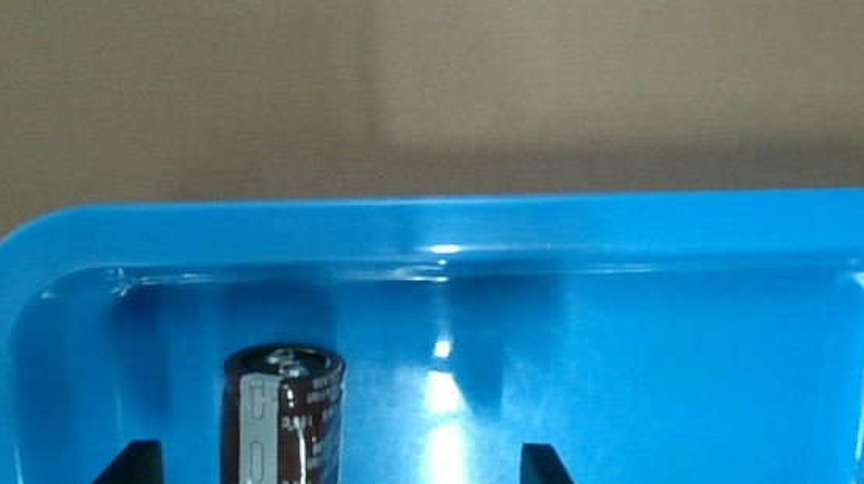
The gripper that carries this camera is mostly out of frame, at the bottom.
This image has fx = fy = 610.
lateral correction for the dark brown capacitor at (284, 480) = left
